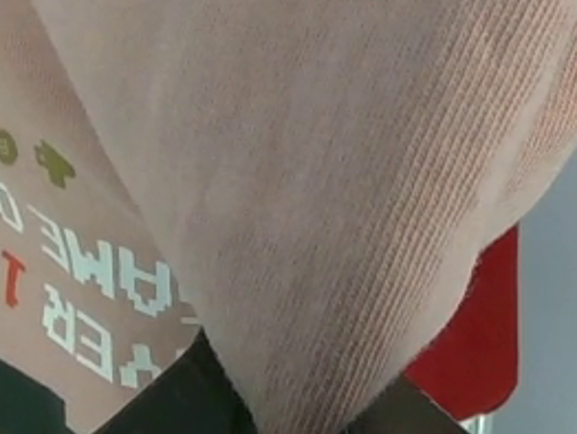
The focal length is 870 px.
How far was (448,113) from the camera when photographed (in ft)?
0.286

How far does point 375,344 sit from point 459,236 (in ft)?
0.047

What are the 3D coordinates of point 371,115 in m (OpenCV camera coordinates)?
(0.009, -0.011, 0.090)

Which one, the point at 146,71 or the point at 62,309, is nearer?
the point at 146,71

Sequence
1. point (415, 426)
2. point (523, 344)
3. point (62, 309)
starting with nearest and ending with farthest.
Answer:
point (415, 426) → point (62, 309) → point (523, 344)

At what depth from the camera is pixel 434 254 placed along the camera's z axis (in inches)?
3.53

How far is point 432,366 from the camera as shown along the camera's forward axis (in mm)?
392

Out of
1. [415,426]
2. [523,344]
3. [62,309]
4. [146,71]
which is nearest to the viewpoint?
[415,426]

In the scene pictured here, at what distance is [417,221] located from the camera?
88mm

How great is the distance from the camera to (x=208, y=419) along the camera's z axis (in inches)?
3.35

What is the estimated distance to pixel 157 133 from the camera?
11.3cm

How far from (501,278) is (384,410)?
0.326 m

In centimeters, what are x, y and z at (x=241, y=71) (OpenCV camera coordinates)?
(-0.6, -1.7, 10.3)

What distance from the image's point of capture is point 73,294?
0.567 ft

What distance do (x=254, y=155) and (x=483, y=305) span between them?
0.316 m

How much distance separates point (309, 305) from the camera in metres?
0.092

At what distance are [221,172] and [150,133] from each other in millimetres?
16

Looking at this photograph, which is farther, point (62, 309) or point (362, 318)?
point (62, 309)

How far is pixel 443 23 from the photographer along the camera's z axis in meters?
0.088

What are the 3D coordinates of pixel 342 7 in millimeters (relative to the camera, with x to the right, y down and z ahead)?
(6, -23, 96)

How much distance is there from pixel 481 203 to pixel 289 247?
2.1cm

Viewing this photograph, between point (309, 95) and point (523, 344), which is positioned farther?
point (523, 344)

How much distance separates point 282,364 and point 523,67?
0.130 feet
